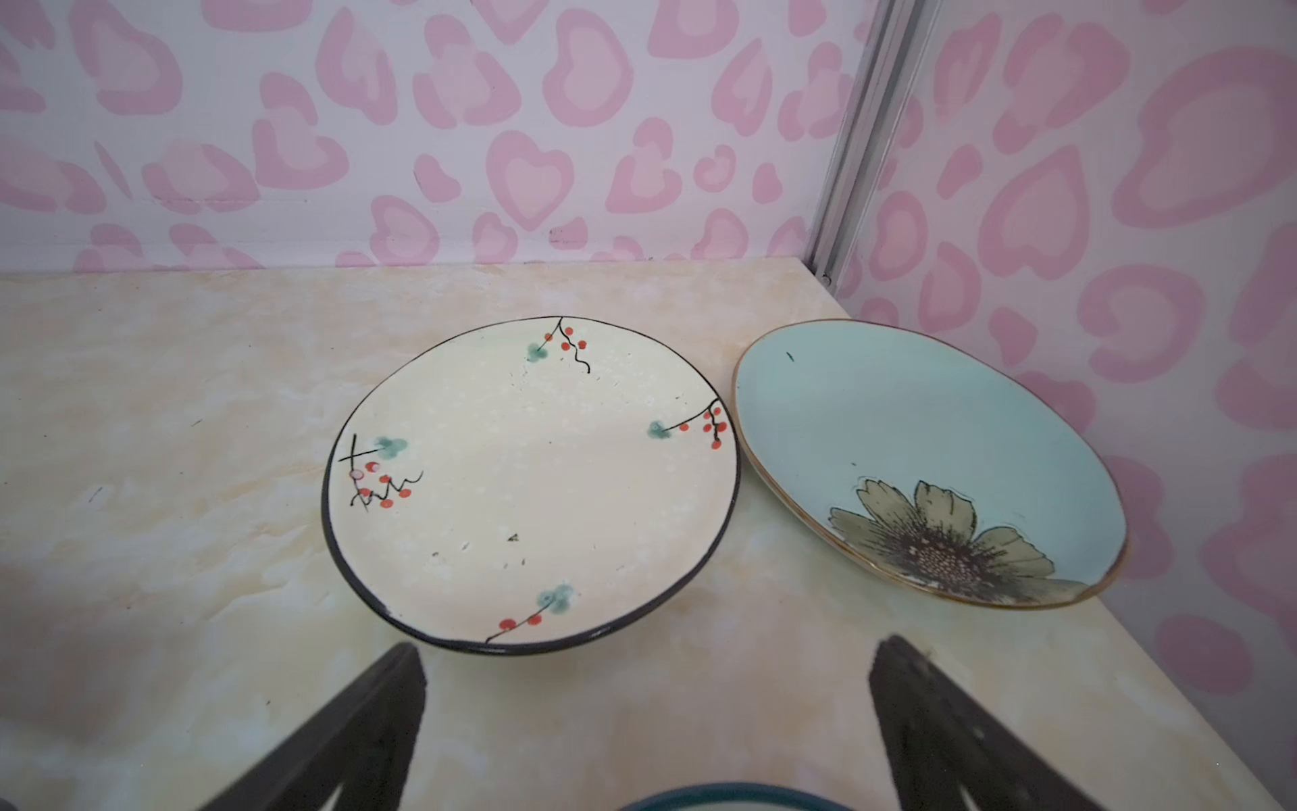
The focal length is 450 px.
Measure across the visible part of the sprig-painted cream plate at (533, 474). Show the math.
True span ≈ 19.0 cm
Edge pixels: (325, 531), (734, 440)
Span in pixels = √((734 - 325)² + (531 - 440)²) = 419 px
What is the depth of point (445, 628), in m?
0.162
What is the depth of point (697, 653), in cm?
18.3
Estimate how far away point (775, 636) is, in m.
0.190
